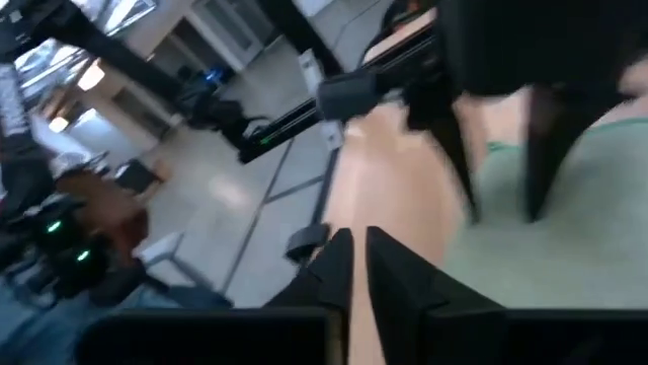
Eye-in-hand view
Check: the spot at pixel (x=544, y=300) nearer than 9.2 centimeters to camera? no
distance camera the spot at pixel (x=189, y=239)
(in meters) about 2.982 meters
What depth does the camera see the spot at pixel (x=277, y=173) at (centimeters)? about 269.0 centimeters
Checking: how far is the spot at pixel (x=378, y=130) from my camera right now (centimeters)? about 41.7 centimeters
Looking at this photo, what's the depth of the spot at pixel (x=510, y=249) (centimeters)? about 20.0 centimeters
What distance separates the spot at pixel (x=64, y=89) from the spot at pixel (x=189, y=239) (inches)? about 113.6 inches
